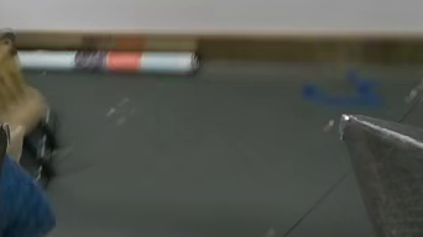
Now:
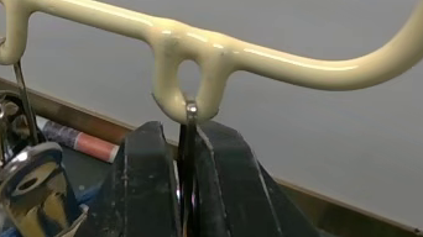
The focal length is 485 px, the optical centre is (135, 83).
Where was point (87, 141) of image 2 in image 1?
[115, 58]
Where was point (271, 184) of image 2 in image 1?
on the gripper
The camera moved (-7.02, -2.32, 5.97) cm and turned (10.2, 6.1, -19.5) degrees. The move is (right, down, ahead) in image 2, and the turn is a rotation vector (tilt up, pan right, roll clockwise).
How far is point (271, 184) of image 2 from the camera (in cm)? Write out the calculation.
Same point in image 1: it moves with the camera, so can't triangulate
Depth: about 7.6 cm
